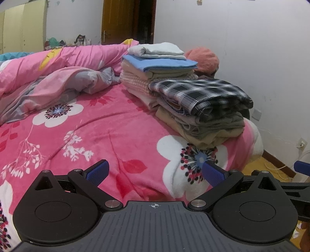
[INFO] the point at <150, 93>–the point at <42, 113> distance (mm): 479
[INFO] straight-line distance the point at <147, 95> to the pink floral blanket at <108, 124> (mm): 161
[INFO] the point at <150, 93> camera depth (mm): 469
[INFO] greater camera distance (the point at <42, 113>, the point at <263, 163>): point at <263, 163>
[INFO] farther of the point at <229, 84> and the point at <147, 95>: point at <147, 95>
